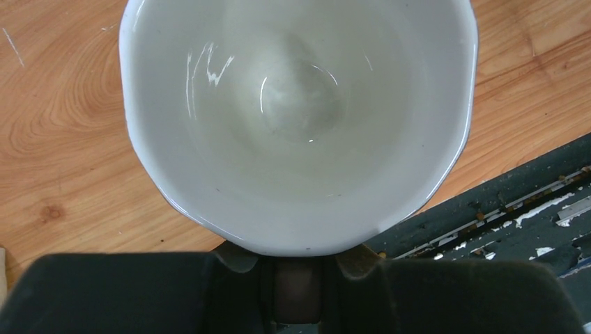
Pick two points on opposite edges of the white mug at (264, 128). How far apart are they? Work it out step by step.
True size: about 9.0 cm
Opposite edges: (127, 128), (468, 128)
Size in the image = 468 - 127 = 341 px
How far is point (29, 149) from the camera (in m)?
0.190
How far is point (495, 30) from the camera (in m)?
0.196
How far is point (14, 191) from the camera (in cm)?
19.5
